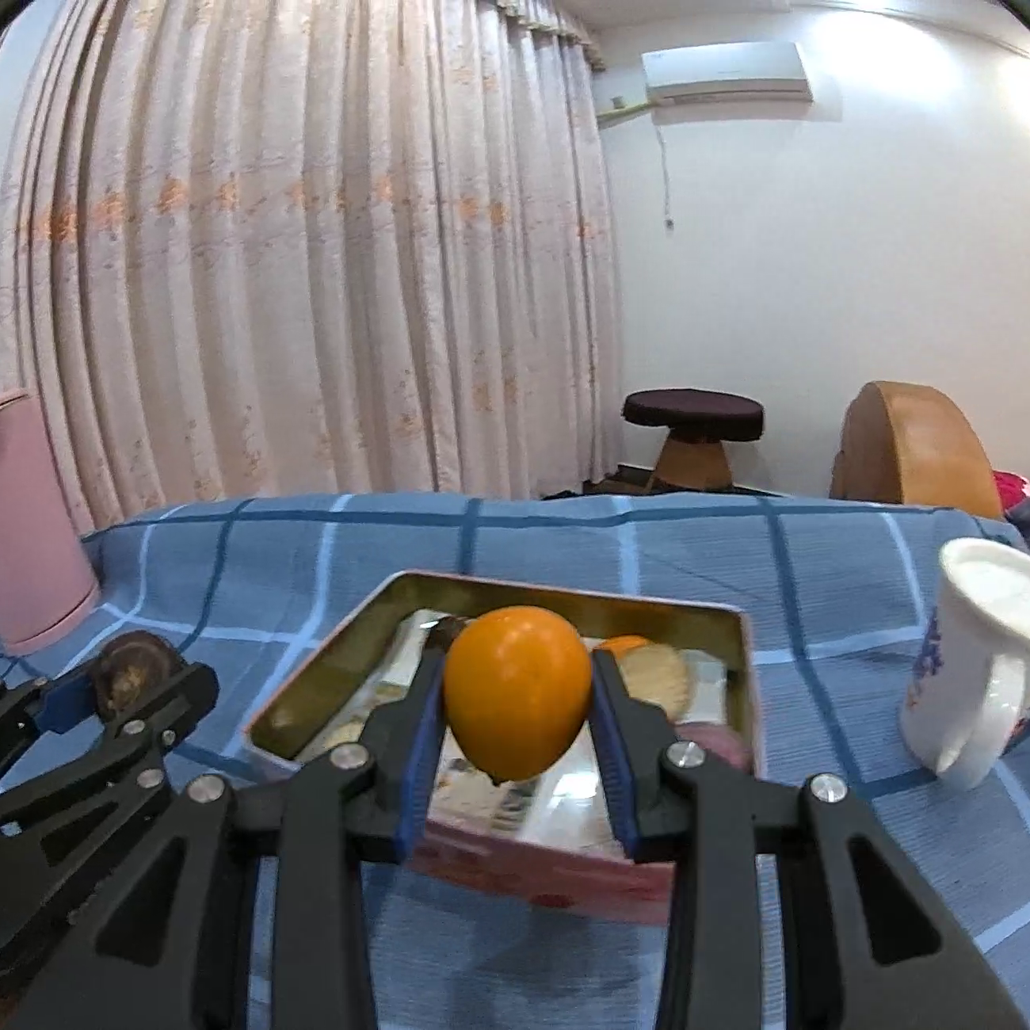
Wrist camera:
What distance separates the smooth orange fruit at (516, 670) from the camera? It's 9.8 centimetres away.
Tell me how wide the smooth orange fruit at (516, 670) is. roughly 3.2 centimetres
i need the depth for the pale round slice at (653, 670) Approximately 17.7 centimetres.
